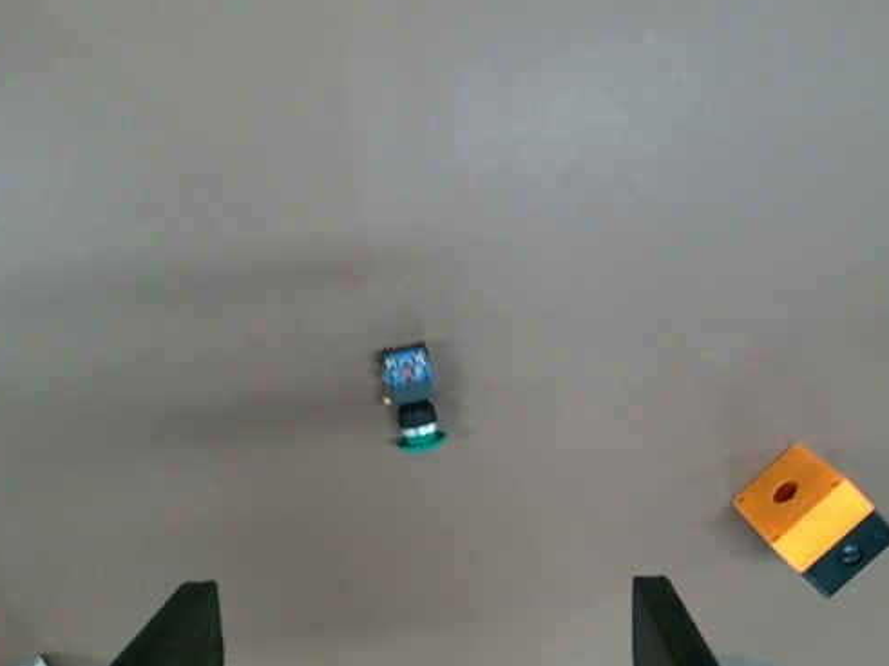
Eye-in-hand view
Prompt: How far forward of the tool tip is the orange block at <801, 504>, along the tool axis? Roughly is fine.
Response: 33 centimeters or so.

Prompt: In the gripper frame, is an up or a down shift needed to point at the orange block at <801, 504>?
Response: You'd move down.

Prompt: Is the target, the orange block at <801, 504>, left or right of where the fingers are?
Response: From what I can see, right.

